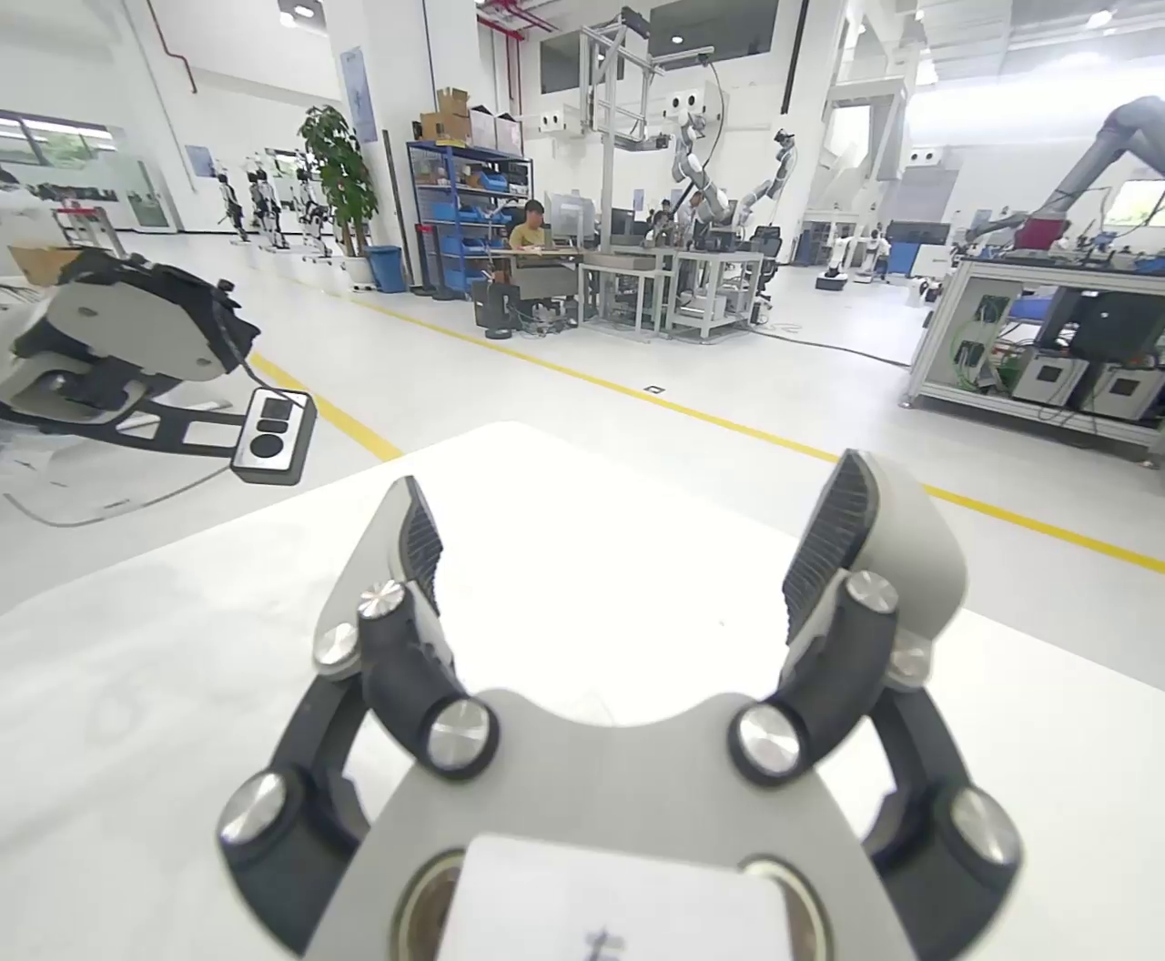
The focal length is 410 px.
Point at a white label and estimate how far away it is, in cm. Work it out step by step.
Pixel: (528, 899)
Edge pixels: (454, 898), (783, 898)
Size in pixels = 783 - 454 = 329 px
Actual size ~ 3.4 cm
Depth = focal length * actual size / size in pixels = 410 * 3.4 / 329 = 4.2 cm
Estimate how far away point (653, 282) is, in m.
3.995
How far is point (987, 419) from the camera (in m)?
2.676
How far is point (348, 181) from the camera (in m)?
4.370
